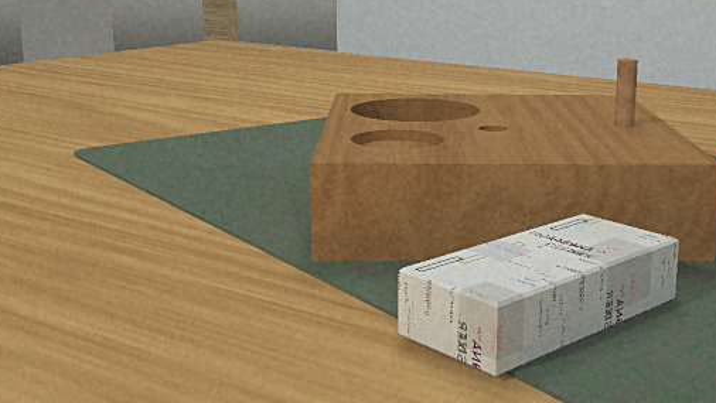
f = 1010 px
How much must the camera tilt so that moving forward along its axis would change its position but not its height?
16 deg
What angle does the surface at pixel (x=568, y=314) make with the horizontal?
90 deg
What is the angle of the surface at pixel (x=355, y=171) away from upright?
0 deg
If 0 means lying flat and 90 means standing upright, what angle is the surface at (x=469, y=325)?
90 deg
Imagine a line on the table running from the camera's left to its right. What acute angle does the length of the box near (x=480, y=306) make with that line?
40 deg
